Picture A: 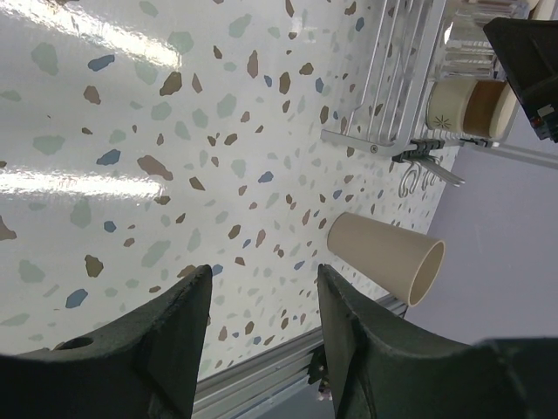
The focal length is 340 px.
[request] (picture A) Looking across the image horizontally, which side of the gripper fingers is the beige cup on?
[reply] right
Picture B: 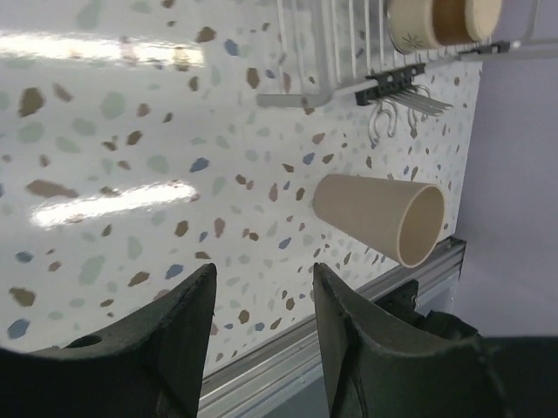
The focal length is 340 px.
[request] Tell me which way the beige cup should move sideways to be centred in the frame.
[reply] left
